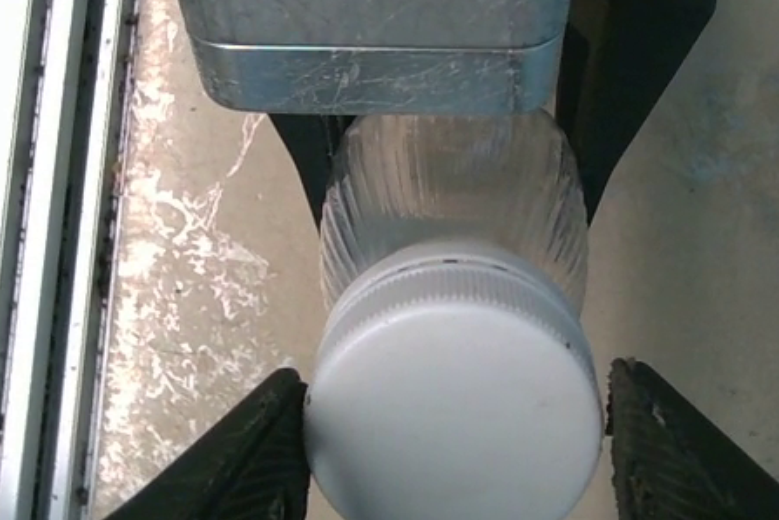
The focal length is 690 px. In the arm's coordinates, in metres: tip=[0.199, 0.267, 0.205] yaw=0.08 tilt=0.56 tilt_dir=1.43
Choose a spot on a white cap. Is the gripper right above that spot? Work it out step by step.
White cap: pixel (453, 416)
Where the gripper would land: (462, 399)
Gap right in the image ≈ -0.003 m
Gap up in the image ≈ 0.000 m
Image right, in the arm's axes = (cos(yaw), sin(yaw)) = (cos(0.08), sin(0.08)) = (0.997, 0.080)
Image up, in the arm's axes = (-sin(yaw), cos(yaw)) = (-0.080, 0.997)
Move = gap right × image right + gap up × image up = -0.003 × (0.997, 0.080) + 0.000 × (-0.080, 0.997) = (-0.003, 0.000) m
New position = tip + move = (0.199, 0.267) + (-0.003, 0.000) = (0.196, 0.267) m
Length of the move = √((-0.003)² + 0.000²) = 0.003 m
Lined up (within 0.02 m)? 0.003 < 0.02, so yes
